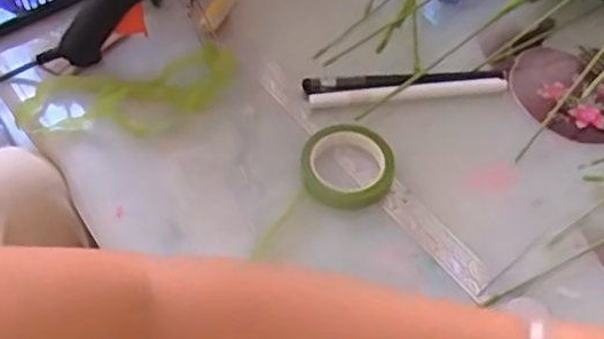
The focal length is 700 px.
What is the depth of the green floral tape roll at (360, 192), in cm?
46.0
